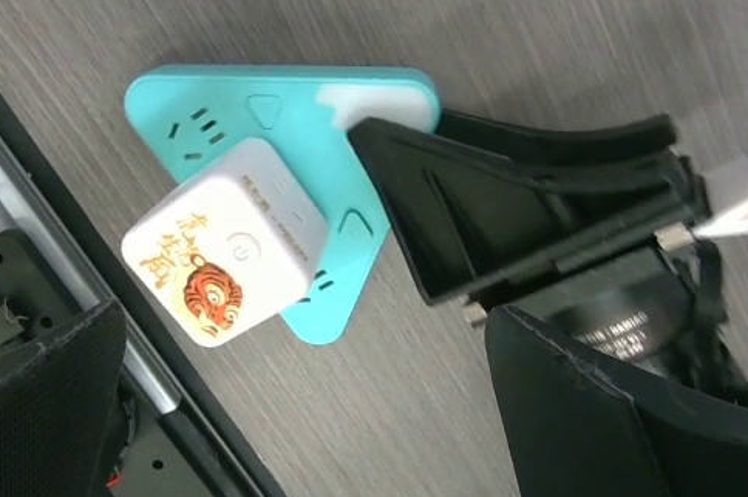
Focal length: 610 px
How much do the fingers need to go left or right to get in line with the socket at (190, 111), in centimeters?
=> left 5.4 cm
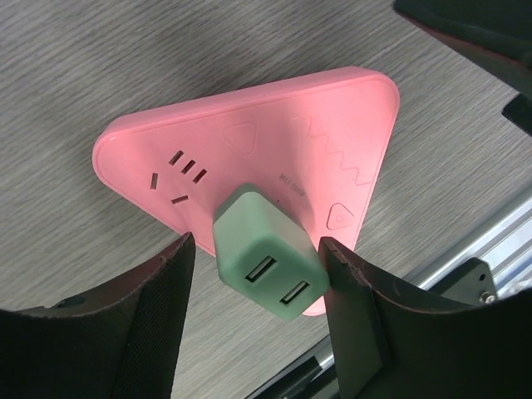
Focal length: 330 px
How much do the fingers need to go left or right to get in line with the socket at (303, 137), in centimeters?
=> right 1.9 cm
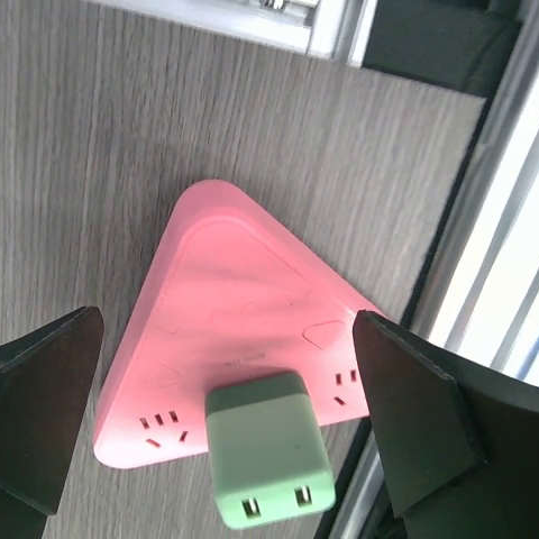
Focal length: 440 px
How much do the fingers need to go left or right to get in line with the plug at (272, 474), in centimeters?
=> right 1.6 cm
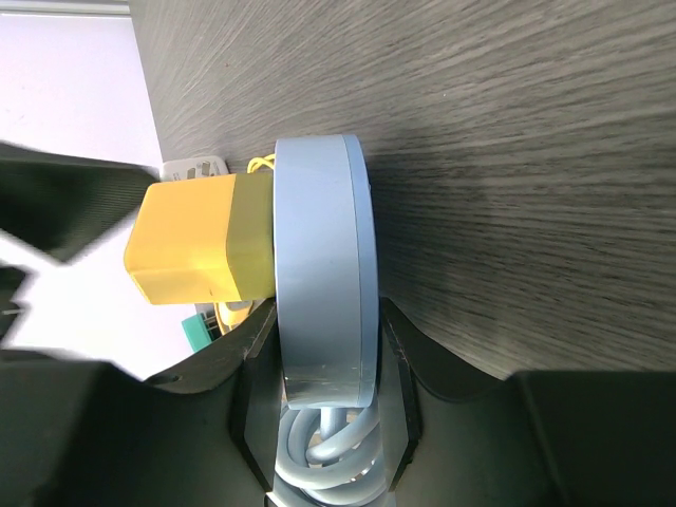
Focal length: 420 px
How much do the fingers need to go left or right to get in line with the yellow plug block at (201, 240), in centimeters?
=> left 3.8 cm
